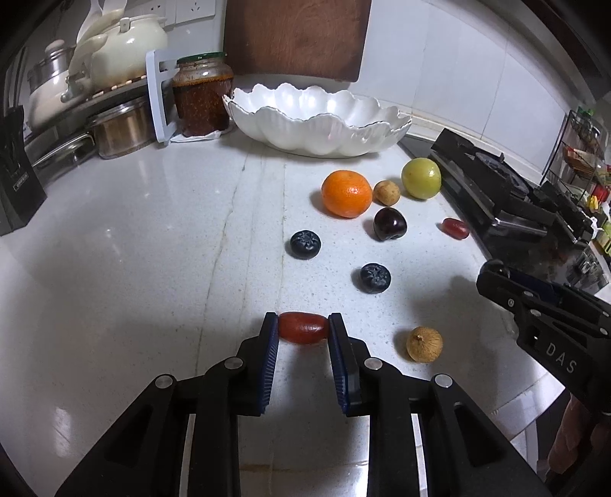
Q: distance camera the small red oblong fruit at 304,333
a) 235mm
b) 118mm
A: b
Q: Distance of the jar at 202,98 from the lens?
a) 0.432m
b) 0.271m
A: b
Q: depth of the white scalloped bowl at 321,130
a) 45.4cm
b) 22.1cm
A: b
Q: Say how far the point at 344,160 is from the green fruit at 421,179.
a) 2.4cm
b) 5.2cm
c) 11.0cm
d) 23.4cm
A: c
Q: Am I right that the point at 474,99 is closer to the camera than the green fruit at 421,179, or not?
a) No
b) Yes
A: a
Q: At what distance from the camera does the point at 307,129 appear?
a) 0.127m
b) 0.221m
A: b
